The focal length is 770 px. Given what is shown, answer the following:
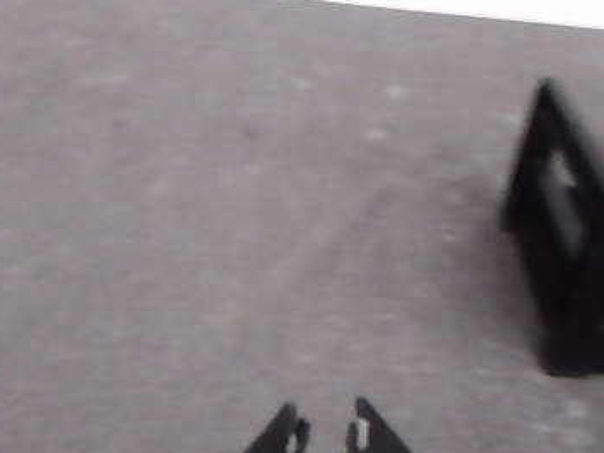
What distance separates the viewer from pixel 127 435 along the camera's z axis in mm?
264

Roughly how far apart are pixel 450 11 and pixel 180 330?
49.9 centimetres

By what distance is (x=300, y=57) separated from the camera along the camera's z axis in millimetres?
588

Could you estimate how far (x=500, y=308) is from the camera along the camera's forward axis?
341mm

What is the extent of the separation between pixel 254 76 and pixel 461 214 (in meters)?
0.206

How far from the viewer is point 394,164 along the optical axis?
45.2 centimetres

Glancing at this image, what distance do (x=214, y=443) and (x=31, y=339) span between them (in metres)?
0.088

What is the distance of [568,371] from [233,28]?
421 millimetres

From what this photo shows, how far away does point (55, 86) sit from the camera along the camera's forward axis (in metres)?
0.503

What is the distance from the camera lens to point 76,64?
0.537m

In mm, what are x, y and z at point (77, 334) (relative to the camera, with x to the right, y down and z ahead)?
(-87, 42, 305)

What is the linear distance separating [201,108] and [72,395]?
0.254 meters

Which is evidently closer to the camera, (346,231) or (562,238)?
(562,238)

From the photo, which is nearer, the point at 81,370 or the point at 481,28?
the point at 81,370

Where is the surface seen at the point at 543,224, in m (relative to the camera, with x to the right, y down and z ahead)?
(0.110, -0.001, 0.352)

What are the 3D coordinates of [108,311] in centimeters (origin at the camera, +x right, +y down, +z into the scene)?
(-7.8, 3.5, 31.8)

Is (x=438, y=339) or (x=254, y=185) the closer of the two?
(x=438, y=339)

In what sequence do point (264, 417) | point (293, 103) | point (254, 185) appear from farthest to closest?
point (293, 103) → point (254, 185) → point (264, 417)

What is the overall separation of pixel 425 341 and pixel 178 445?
111 mm

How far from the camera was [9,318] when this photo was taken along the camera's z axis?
31.0 cm

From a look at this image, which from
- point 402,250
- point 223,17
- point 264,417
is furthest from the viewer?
point 223,17

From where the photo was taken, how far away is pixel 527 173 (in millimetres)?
381

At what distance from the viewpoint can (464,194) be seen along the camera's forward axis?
0.428 meters
